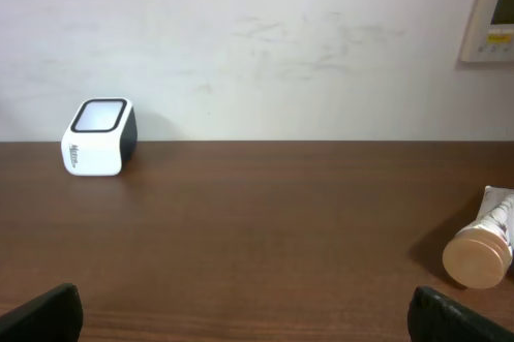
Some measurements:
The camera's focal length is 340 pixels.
Query: Project the fingertip-to-Pantene bottle seen at x=479, y=249 vector onto the approach axis: how long is it?
Result: 0.167 m
Query: The Pantene bottle seen at x=479, y=249 right of the gripper? True or false?
Result: true
